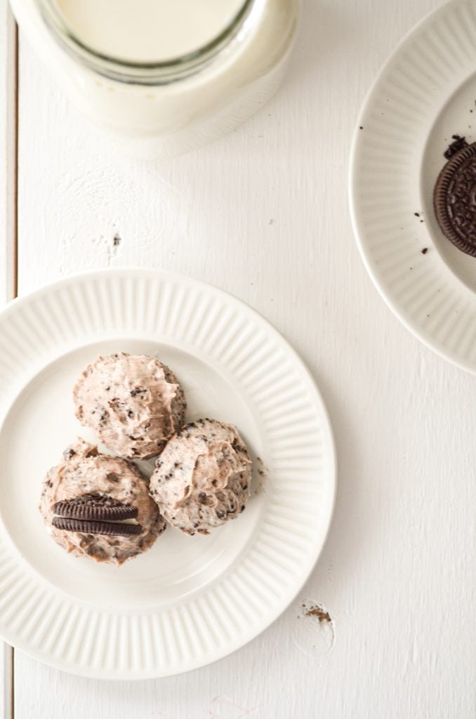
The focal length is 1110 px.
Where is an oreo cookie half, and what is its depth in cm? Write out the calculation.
Position in the image: (95, 515)
Edge pixels: (53, 511), (140, 525)
Span in the image = sqrt((140 - 53)**2 + (525 - 511)**2) = 88 px
Physical span ~ 3.3 cm
Distance from the camera = focal length * physical span / span in the image = 1110 * 3.3 / 88 = 41.6 cm
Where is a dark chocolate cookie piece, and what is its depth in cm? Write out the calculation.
Position in the image: (95, 527)
Edge pixels: (52, 522), (141, 531)
Span in the image = sqrt((141 - 52)**2 + (531 - 522)**2) = 89 px
Physical span ~ 3.4 cm
Distance from the camera = focal length * physical span / span in the image = 1110 * 3.4 / 89 = 42.4 cm
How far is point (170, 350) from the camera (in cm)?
45.0
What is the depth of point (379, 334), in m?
0.455
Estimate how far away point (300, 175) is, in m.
0.452
